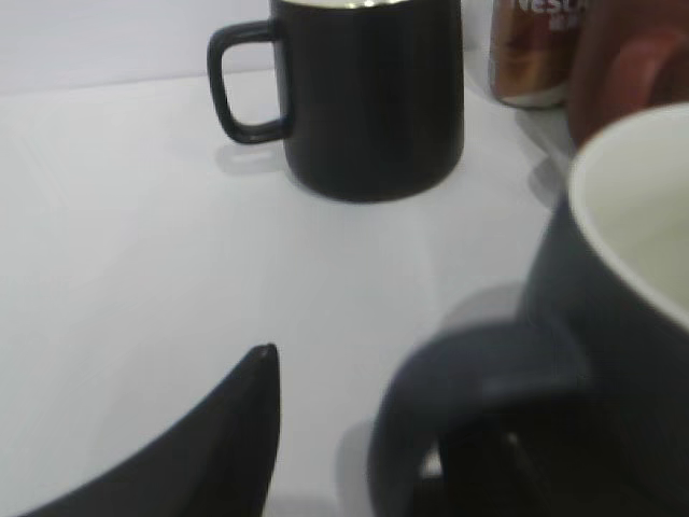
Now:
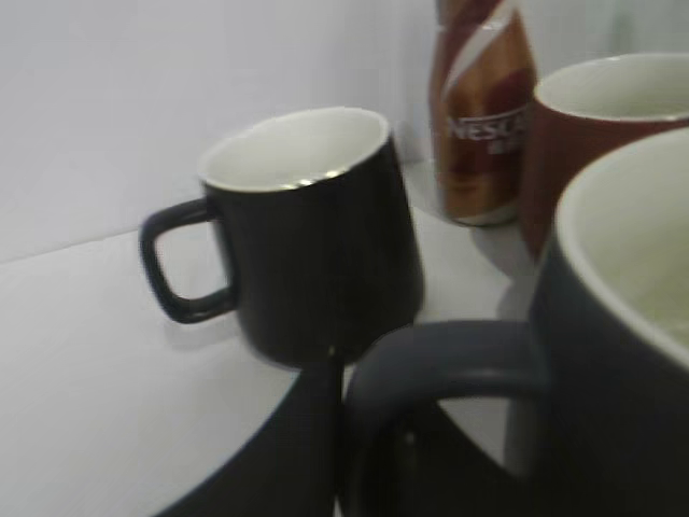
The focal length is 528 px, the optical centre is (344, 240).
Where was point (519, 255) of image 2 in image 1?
[558, 134]
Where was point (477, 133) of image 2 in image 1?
[540, 4]
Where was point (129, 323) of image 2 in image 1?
[187, 151]
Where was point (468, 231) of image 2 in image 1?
[513, 112]
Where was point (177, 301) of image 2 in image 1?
[236, 125]
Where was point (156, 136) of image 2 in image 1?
out of view
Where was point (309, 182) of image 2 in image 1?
[370, 4]
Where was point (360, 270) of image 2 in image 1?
[405, 107]
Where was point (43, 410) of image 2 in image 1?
[111, 205]
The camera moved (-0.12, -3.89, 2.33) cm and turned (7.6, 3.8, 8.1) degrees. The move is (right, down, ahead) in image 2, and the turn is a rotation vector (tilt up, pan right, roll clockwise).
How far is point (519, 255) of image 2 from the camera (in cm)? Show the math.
Match in image 1: (558, 134)
Lens distortion: small
Corrected for the turn = (558, 134) rotated by (-7.6, -3.8, -8.1) degrees = (503, 182)
Parallax in y = 182 - 255 = -73 px
Pixels from centre = 182 - 240 = -58 px
Depth = (focal length × move down - pixels from centre × move ahead) / parallax = (528 × (-3.89) - (-58) × 2.33) / (-73) = (-2053.92 - (-135.14)) / (-73) = -1918.78 / (-73) = 26.3 cm
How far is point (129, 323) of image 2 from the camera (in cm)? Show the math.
Match in image 1: (187, 151)
Lens distortion: small
Corrected for the turn = (187, 151) rotated by (-7.6, -3.8, -8.1) degrees = (144, 246)
Parallax in y = 246 - 323 = -77 px
Pixels from centre = 246 - 240 = 6 px
Depth = (focal length × move down - pixels from centre × move ahead) / parallax = (528 × (-3.89) - 6 × 2.33) / (-77) = (-2053.92 - 13.98) / (-77) = -2067.9 / (-77) = 26.9 cm
